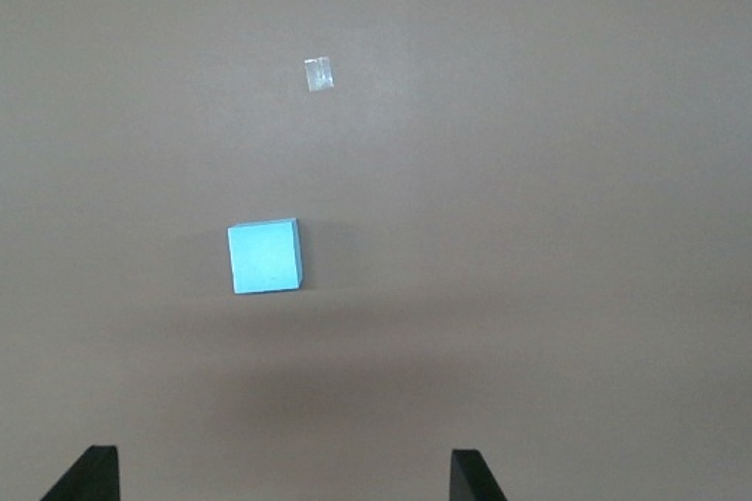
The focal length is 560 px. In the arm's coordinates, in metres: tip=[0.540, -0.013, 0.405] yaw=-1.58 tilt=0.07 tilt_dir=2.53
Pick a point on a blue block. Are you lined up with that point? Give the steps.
Blue block: at (264, 247)
Going straight down, the gripper lands at: (329, 248)
Error right in the image ≈ -0.059 m
Error up in the image ≈ 0.008 m
Image right, in the arm's axes = (cos(yaw), sin(yaw)) = (cos(-1.58), sin(-1.58)) = (-0.009, -1.000)
Image up, in the arm's axes = (-sin(yaw), cos(yaw)) = (1.000, -0.009)
Move = error right × image right + error up × image up = -0.059 × (-0.009, -1.000) + 0.008 × (1.000, -0.009) = (0.009, 0.059) m
New position = tip + move = (0.540, -0.013) + (0.009, 0.059) = (0.549, 0.046) m
Length of the move = √(0.009² + 0.059²) = 0.060 m
Lined up (within 0.02 m)? 0.060 ≥ 0.02, so no
